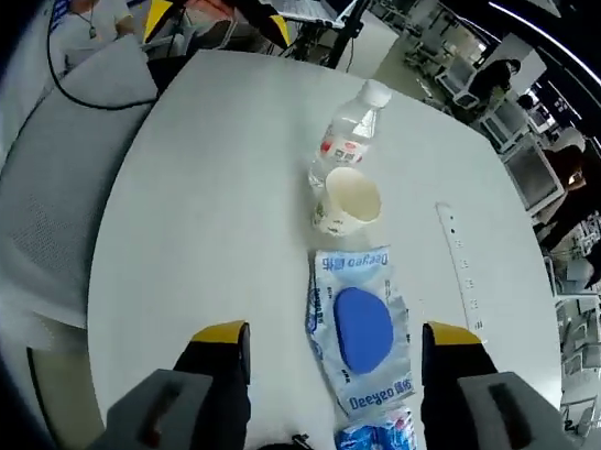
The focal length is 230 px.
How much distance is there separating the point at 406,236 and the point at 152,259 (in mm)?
368

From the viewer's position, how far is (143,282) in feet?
0.727

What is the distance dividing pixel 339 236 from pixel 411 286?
133 millimetres

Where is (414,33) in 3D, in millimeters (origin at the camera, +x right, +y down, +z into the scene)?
(2138, -3921, 3072)

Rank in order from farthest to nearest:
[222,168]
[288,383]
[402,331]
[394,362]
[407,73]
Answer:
[407,73], [222,168], [402,331], [394,362], [288,383]

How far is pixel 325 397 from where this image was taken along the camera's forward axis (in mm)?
212

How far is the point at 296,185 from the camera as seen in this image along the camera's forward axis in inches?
13.29

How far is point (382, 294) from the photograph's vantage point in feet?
0.925

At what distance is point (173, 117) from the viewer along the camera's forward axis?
1.107ft

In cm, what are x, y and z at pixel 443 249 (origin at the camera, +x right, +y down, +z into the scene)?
(25.1, 4.5, 35.7)

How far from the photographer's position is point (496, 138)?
179.8 centimetres

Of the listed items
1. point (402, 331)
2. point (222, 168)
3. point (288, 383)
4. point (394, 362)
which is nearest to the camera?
point (288, 383)

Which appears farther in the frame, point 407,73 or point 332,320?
point 407,73

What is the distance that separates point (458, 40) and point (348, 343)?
534.0 cm

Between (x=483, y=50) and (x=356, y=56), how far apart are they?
11.618 ft

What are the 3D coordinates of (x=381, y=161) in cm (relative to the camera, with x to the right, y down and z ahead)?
(15.3, -12.3, 41.6)

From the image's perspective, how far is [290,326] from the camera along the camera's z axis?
0.807 feet

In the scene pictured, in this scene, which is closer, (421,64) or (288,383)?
(288,383)

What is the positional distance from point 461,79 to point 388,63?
1.355m

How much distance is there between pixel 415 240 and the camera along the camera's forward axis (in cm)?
34.9

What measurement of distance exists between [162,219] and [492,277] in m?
0.605

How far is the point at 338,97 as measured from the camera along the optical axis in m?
0.487

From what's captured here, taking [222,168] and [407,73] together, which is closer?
[222,168]
